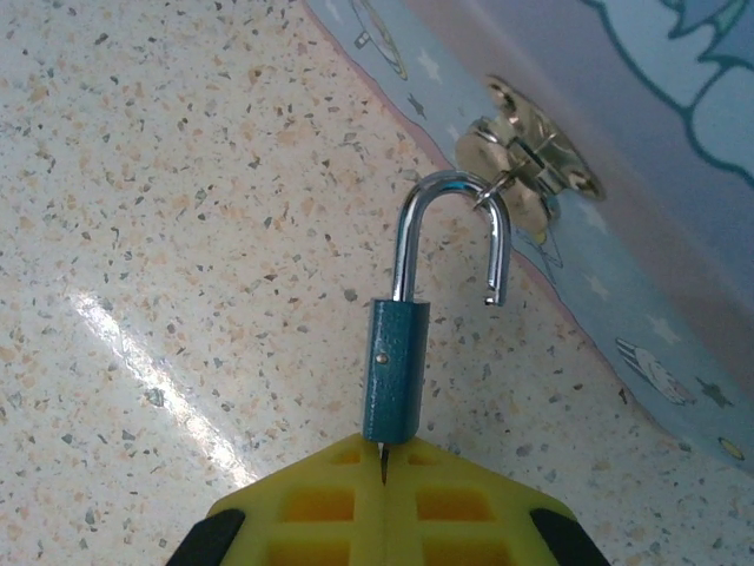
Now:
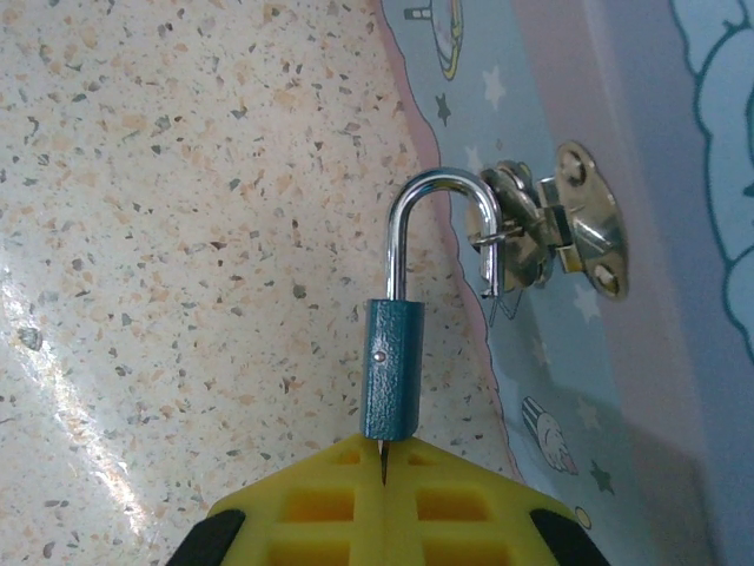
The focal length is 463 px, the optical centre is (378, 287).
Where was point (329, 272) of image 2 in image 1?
[371, 269]
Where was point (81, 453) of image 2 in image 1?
[216, 485]
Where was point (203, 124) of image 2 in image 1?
[230, 183]
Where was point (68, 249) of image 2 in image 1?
[162, 318]
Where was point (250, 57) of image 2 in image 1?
[249, 116]
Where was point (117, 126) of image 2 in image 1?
[170, 210]
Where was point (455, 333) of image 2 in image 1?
[513, 288]
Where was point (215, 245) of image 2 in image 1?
[268, 278]
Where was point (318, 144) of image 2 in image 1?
[325, 162]
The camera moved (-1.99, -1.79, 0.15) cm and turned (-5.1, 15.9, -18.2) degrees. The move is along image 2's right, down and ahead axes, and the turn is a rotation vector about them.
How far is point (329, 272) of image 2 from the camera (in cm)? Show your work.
Match in image 1: (371, 269)
Lens distortion: small
Corrected for the turn = (371, 269) rotated by (5.1, -15.9, 18.2) degrees = (253, 204)
Disparity in x = 253 - 329 = -76 px
Pixels from centre = 253 - 378 = -125 px
Depth = (focal length * move right - pixels from centre * move ahead) / disparity = (463 * (-1.99) - (-125) * 0.15) / (-76) = (-921.37 - (-18.75)) / (-76) = -902.62 / (-76) = 11.9 cm
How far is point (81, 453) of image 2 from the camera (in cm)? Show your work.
Match in image 1: (216, 485)
Lens distortion: small
Corrected for the turn = (216, 485) rotated by (5.1, -15.9, 18.2) degrees = (3, 378)
Disparity in x = 3 - 81 = -78 px
Pixels from centre = 3 - 378 = -375 px
Depth = (focal length * move right - pixels from centre * move ahead) / disparity = (463 * (-1.99) - (-375) * 0.15) / (-78) = (-921.37 - (-56.25)) / (-78) = -865.12 / (-78) = 11.1 cm
